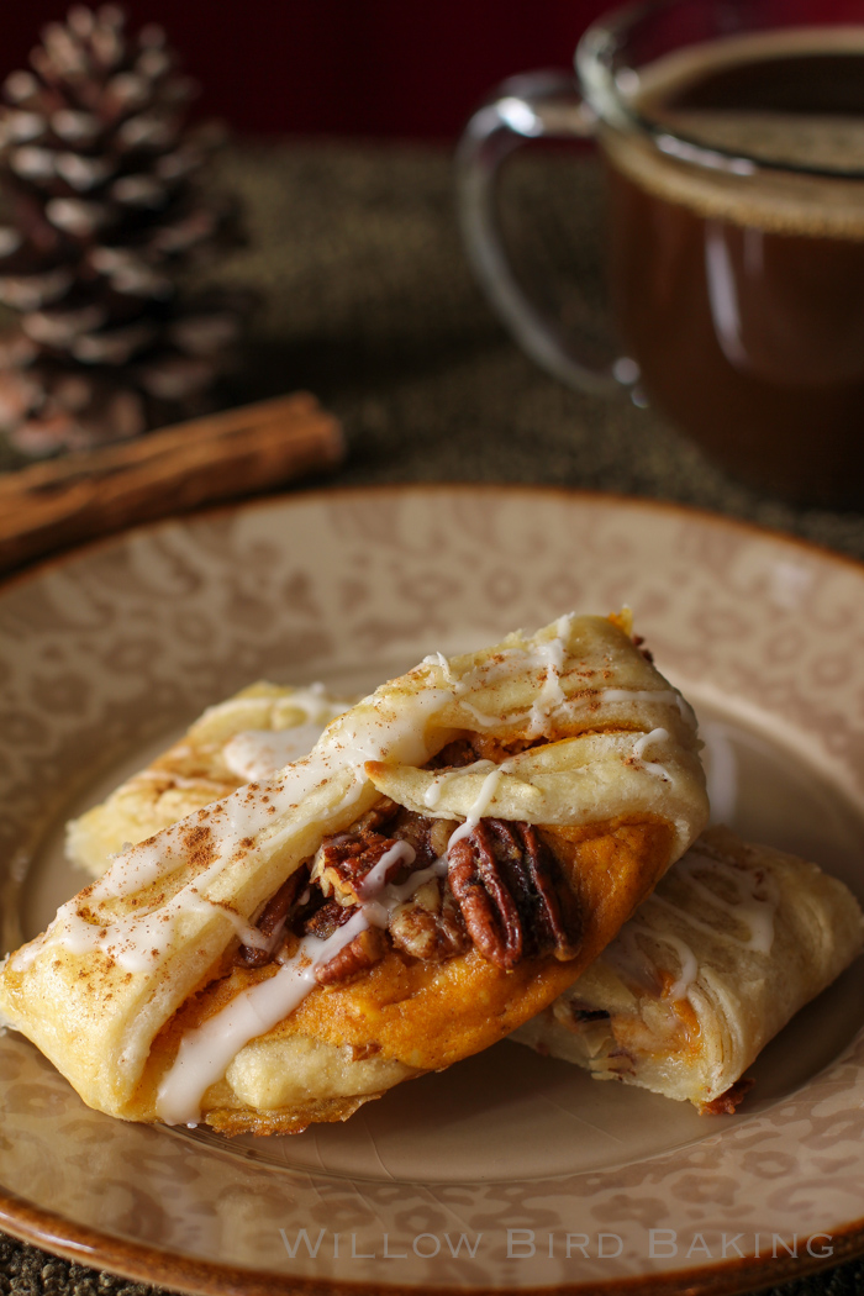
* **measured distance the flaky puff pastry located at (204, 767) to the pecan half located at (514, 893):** 84 mm
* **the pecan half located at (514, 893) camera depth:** 317 mm
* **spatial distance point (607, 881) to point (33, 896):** 117 mm
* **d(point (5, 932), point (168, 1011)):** 63 mm
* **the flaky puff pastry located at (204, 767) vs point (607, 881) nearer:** point (607, 881)
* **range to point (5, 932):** 367 mm
